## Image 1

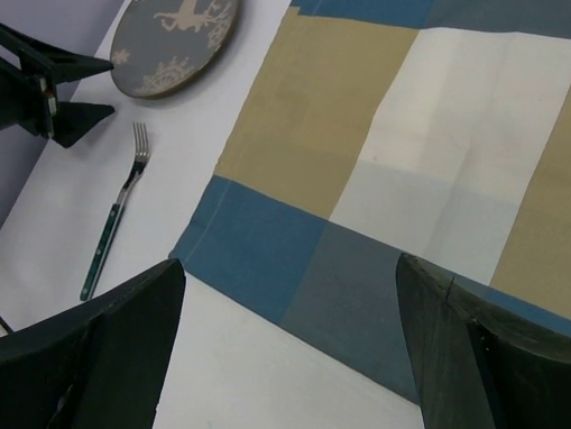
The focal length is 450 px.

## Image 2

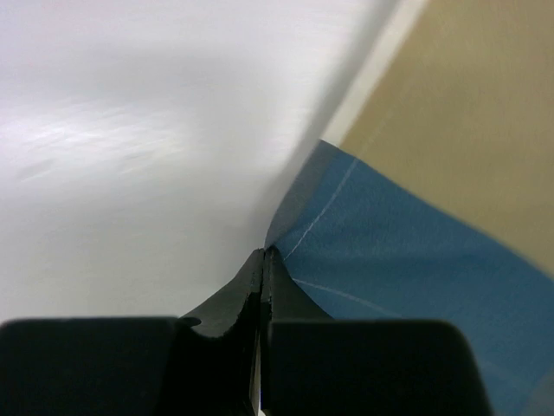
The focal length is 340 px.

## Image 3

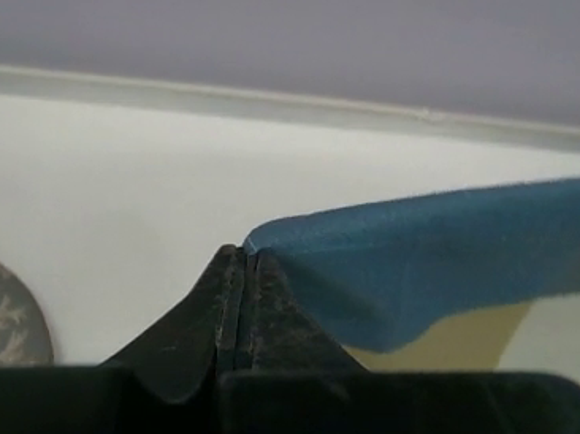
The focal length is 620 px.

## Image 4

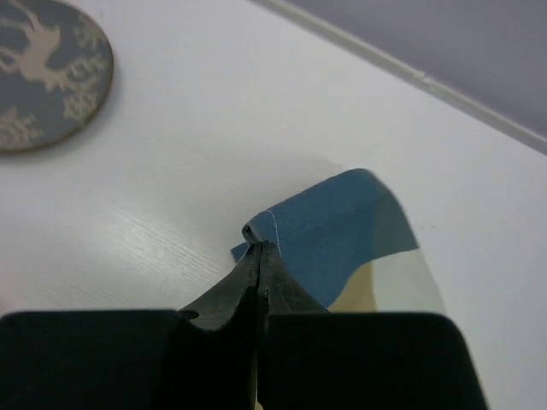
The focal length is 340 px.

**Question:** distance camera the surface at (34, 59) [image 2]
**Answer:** Estimated at 13.6cm.

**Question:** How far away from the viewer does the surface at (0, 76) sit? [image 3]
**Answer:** The camera is 58.4cm from the surface at (0, 76).

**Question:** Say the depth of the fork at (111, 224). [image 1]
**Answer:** Around 51.9cm.

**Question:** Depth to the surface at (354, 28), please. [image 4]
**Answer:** Around 48.5cm.

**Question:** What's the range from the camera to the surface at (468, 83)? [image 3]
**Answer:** Estimated at 61.2cm.

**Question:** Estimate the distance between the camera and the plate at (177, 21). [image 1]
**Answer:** Close to 57.5cm.

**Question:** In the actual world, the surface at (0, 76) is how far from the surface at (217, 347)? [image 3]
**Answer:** Straight line: 58.7cm.

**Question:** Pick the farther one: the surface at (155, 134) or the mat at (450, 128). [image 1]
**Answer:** The surface at (155, 134) is further away.

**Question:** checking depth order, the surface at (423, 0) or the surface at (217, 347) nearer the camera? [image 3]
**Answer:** Should be the surface at (217, 347).

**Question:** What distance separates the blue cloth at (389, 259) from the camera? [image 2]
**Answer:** Looks like 15.8cm.

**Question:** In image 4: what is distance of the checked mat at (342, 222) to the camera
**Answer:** Around 28.4cm.

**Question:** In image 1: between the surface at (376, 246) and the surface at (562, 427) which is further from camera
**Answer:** Probably the surface at (376, 246).

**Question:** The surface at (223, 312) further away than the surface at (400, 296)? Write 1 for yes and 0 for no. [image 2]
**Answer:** 0

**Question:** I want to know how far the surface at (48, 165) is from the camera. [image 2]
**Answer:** 14.5cm from the camera.

